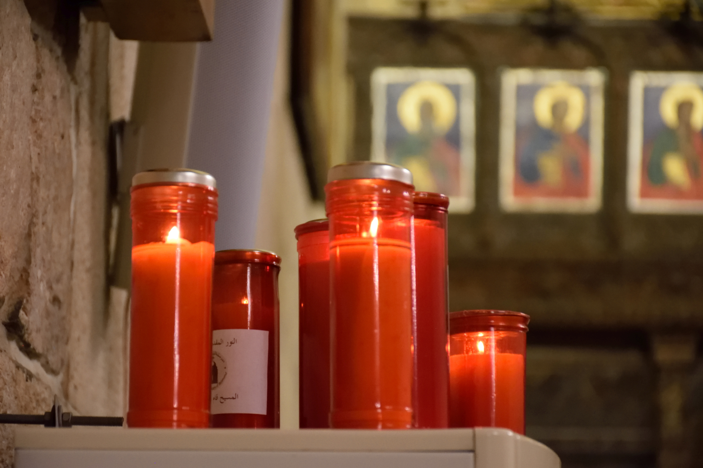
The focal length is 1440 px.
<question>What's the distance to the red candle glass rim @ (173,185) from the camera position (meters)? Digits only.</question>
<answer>1.08</answer>
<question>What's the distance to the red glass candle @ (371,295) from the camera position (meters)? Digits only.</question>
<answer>1.05</answer>
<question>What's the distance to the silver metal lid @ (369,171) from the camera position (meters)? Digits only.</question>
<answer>1.06</answer>
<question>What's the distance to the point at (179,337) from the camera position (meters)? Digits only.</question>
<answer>1.08</answer>
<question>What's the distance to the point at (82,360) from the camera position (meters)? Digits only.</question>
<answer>1.37</answer>
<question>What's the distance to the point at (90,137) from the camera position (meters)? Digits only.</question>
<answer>1.39</answer>
